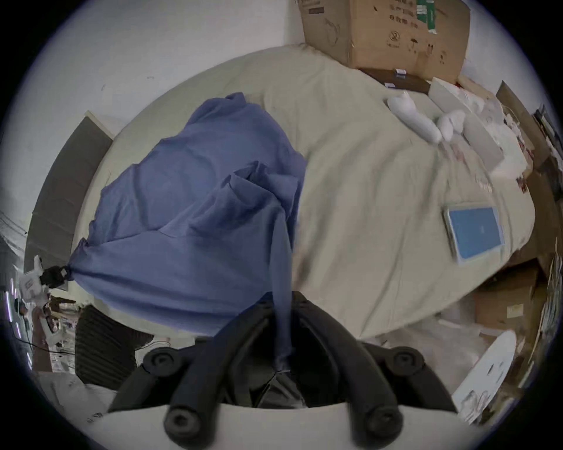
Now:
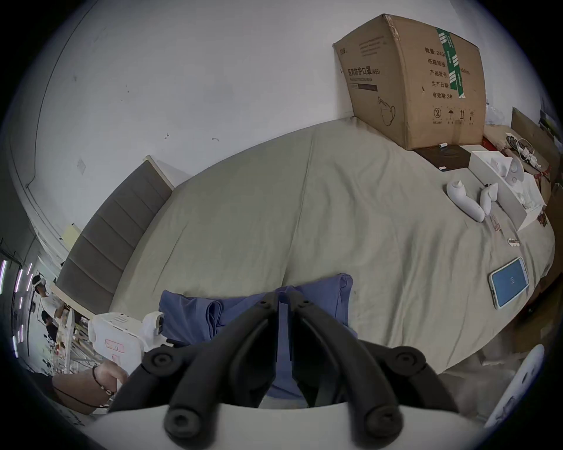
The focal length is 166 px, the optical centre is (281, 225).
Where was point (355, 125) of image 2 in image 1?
[300, 49]
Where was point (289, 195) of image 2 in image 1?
[197, 113]
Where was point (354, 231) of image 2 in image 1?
[246, 136]
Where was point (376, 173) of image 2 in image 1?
[298, 82]
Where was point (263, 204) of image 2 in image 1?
[173, 128]
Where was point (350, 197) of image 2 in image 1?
[256, 104]
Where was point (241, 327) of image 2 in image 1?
on the gripper
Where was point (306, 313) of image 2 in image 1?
on the gripper
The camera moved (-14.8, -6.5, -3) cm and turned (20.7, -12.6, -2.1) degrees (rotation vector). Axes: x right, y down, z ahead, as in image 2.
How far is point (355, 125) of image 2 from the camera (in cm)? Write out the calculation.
Match in image 1: (300, 49)
Lens distortion: too large to triangulate
Depth by eye ≈ 72.7 cm
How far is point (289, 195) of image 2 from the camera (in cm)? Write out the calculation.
Match in image 1: (197, 113)
Lens distortion: too large to triangulate
Depth by eye ≈ 49.4 cm
